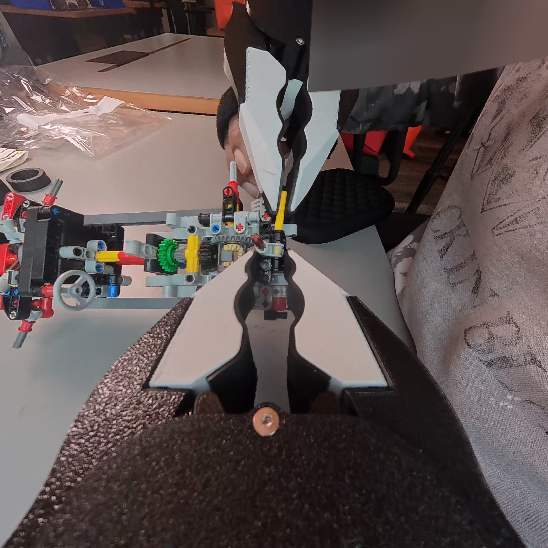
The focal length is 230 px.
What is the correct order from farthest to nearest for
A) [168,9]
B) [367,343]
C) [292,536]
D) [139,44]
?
[168,9] → [139,44] → [367,343] → [292,536]

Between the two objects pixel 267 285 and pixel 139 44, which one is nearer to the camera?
pixel 267 285

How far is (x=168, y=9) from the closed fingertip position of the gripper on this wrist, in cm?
503.5

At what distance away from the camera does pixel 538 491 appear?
4.61 inches

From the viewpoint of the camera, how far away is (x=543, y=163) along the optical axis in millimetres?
135

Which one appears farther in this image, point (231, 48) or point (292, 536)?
point (231, 48)

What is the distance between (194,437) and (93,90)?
0.766 m

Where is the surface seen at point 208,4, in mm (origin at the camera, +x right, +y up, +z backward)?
(-1083, 4458, -3802)

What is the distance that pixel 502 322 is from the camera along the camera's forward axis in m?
0.138

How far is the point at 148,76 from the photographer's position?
2.038ft

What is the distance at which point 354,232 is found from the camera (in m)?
0.300

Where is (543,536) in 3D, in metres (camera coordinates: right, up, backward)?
(0.135, -0.131, -0.115)

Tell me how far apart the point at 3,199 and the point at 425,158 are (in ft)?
8.789

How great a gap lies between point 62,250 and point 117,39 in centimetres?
416.0

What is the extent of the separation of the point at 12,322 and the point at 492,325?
36.3 cm

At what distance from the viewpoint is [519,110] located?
16.2cm

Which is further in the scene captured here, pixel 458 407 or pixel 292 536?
pixel 458 407

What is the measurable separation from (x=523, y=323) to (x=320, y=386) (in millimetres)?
141

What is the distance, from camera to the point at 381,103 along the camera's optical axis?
0.276 meters

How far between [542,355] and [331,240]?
199 millimetres

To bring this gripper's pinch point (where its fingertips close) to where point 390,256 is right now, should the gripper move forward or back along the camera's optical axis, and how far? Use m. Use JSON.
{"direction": "forward", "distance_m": 0.131}

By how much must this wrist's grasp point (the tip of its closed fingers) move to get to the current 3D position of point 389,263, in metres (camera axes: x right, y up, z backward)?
(0.136, -0.002, -0.118)

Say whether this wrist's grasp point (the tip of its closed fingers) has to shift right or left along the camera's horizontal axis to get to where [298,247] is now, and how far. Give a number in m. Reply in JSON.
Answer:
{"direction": "right", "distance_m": 0.029}

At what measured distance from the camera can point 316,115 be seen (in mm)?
141

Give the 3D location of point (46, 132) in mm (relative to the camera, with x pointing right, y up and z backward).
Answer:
(-379, 236, -384)

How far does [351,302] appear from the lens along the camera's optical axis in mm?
92

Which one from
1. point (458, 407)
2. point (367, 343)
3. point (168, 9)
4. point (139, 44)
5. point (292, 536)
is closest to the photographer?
point (292, 536)
